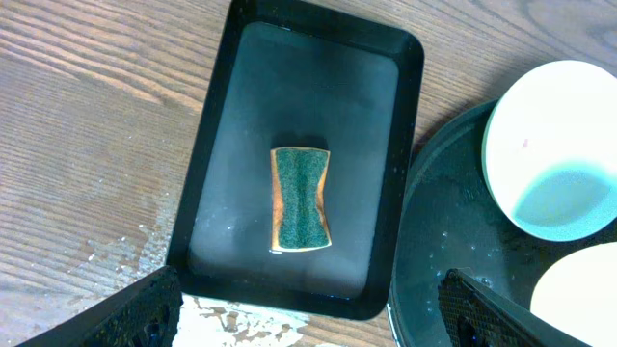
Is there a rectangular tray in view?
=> Yes.
